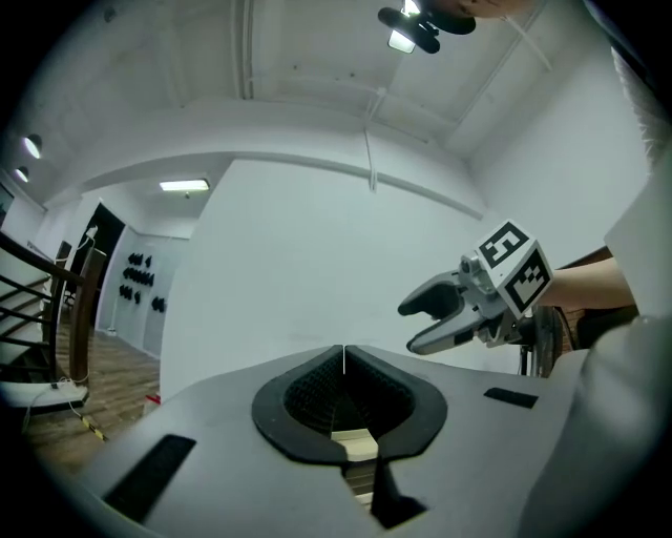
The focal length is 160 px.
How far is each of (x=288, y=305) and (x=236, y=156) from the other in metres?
1.128

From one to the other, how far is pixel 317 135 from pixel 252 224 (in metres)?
0.982

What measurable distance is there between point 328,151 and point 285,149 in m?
0.313

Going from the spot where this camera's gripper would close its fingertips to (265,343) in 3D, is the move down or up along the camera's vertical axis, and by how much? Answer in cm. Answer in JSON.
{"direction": "down", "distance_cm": 27.4}

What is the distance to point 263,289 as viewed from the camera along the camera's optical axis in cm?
67.9

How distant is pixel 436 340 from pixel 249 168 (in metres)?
1.283

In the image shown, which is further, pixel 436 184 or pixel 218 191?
pixel 436 184

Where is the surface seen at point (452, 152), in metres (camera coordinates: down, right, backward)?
(-1.480, 1.456, -1.534)

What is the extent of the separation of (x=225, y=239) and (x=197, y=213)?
9.510 feet

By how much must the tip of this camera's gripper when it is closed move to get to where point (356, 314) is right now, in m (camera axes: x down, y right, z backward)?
(0.174, 0.072, -0.620)

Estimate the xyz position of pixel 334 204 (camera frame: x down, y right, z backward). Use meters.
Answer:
(-0.375, -0.031, -0.913)

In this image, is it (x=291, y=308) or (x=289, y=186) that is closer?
(x=291, y=308)

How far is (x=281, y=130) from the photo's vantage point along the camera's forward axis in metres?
1.046

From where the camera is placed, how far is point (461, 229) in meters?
1.119

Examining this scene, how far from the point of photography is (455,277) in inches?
8.25

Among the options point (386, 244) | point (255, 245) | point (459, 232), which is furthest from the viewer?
point (459, 232)

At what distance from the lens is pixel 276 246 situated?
757 millimetres

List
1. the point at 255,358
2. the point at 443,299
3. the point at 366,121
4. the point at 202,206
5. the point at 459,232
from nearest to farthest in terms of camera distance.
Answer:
the point at 443,299, the point at 255,358, the point at 459,232, the point at 366,121, the point at 202,206

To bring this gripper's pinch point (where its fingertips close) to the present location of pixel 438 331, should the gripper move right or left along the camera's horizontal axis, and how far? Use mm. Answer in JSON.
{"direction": "right", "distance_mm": 109}

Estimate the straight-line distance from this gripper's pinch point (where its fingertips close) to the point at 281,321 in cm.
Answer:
63.1

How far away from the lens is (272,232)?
776 mm

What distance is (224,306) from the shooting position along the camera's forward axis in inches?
24.19

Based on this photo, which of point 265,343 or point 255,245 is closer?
point 265,343

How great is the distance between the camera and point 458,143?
4.576ft

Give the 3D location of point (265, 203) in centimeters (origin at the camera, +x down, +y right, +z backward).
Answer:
(-36.4, -42.7, -82.5)

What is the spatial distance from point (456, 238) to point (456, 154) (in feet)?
4.809

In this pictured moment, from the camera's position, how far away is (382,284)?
0.808 metres
